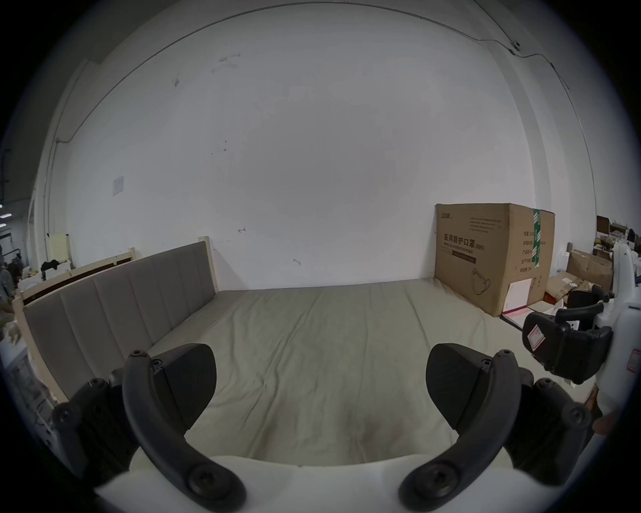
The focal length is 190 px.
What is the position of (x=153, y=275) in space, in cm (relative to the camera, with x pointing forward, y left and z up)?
(61.1, 72.7, -7.6)

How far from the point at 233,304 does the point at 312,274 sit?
0.507 meters

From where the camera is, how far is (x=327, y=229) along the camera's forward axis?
111.5 cm

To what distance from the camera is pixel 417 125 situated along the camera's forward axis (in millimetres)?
946

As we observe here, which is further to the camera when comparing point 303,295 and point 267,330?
point 303,295

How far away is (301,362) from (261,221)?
0.845 meters

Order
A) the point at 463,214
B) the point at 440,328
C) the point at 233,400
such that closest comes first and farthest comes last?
the point at 233,400 → the point at 440,328 → the point at 463,214

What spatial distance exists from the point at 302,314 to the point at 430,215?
997 mm

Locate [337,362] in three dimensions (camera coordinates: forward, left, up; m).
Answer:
(0.520, -0.050, -0.318)

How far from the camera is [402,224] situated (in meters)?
1.106

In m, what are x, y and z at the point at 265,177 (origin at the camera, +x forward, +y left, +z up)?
(1.045, 0.329, 0.477)

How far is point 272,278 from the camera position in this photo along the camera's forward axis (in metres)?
1.180

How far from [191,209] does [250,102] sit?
0.831m

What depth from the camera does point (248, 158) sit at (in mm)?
1016

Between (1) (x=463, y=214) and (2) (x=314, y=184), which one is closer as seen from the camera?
(1) (x=463, y=214)

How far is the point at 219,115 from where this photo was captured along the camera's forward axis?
93.5 centimetres

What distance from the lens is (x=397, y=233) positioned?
1119 mm

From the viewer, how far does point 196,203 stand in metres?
1.067

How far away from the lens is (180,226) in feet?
3.604

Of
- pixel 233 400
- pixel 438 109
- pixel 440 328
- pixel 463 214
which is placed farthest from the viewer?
pixel 438 109

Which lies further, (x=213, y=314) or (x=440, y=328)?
(x=213, y=314)

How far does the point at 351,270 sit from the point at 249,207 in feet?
2.417

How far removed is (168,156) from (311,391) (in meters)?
1.663
